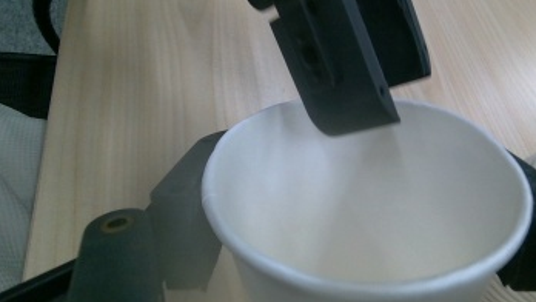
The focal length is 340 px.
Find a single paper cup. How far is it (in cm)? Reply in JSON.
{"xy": [373, 208], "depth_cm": 9.5}
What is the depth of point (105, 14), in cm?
21.0
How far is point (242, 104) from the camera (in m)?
0.20
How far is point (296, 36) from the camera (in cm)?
8.8
